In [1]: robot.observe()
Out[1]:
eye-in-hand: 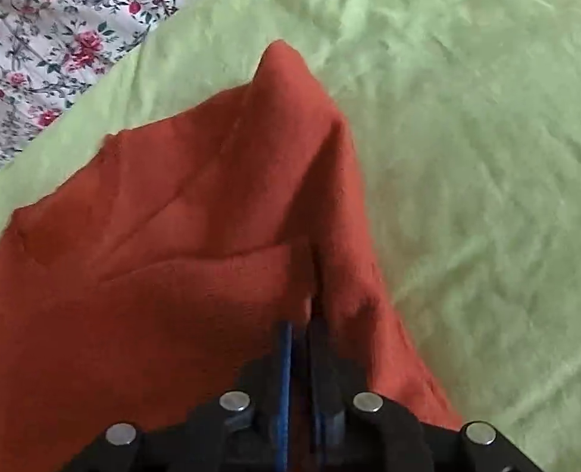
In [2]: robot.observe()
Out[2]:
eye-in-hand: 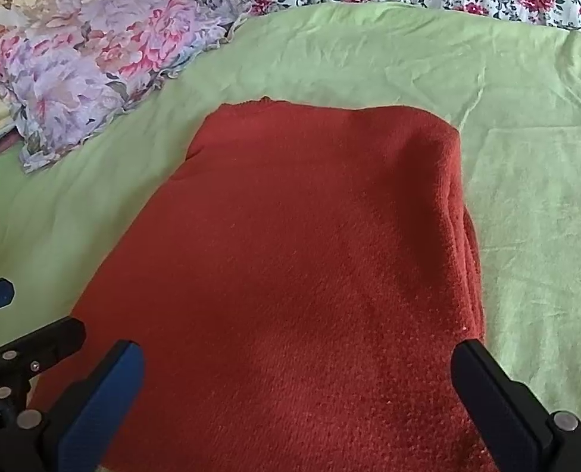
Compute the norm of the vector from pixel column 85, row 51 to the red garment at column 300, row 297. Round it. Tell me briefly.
That's roughly 50 centimeters.
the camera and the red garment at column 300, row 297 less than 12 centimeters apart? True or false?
false
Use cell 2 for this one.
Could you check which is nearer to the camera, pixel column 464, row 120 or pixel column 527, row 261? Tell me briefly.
Pixel column 527, row 261 is the nearer one.
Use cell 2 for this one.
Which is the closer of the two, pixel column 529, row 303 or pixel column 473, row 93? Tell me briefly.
Pretty sure it's pixel column 529, row 303.
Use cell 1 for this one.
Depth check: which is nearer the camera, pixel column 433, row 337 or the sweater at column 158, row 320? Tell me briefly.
It's pixel column 433, row 337.
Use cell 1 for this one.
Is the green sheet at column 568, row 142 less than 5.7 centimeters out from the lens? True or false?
false
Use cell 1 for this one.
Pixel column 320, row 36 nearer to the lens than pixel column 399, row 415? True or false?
false
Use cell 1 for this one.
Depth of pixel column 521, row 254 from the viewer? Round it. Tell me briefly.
Maybe 11 centimeters.
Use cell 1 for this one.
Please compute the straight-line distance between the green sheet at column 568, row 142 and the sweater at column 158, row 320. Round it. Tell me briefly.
Straight line: 20 centimeters.
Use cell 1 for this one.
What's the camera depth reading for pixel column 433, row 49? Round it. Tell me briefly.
About 16 centimeters from the camera.
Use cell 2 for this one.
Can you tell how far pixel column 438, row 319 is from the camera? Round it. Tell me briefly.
Approximately 14 centimeters.
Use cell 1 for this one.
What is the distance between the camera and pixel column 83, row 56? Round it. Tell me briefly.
29 centimeters or so.
